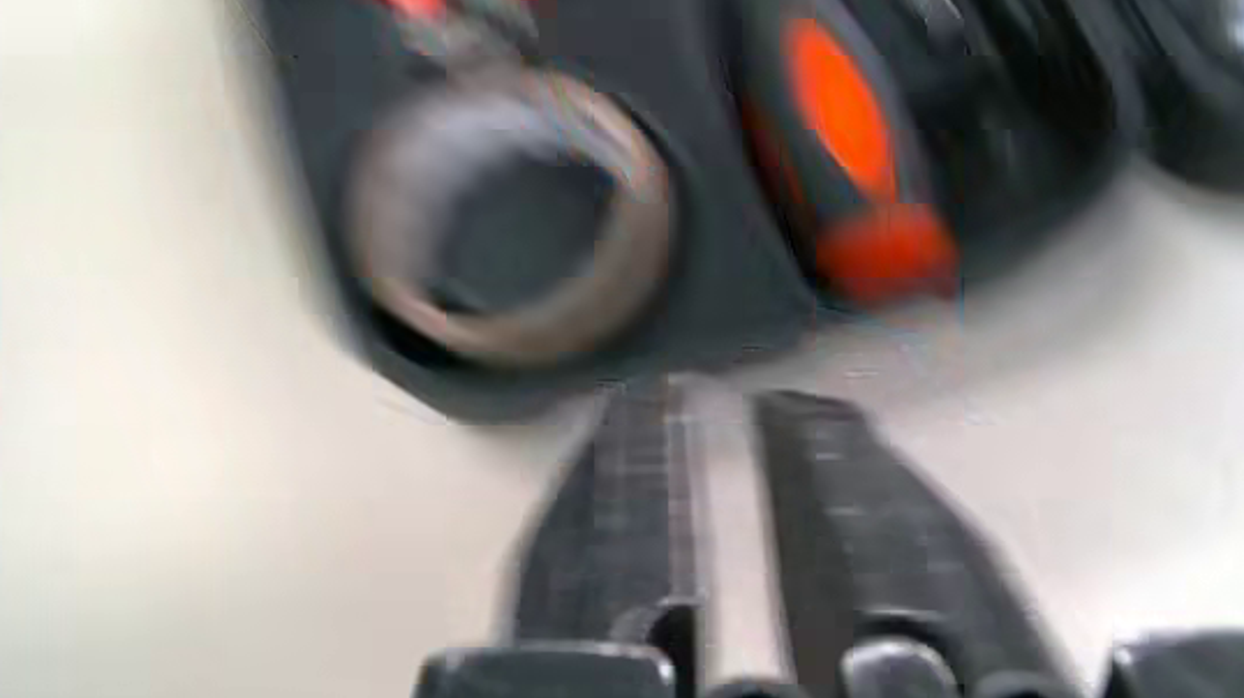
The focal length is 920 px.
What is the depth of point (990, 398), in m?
0.157
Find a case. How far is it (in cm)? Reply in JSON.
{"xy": [1092, 70], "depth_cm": 16.0}
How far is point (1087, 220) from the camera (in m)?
0.161
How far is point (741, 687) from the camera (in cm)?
6.0
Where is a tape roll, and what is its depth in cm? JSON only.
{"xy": [449, 132], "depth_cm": 16.2}
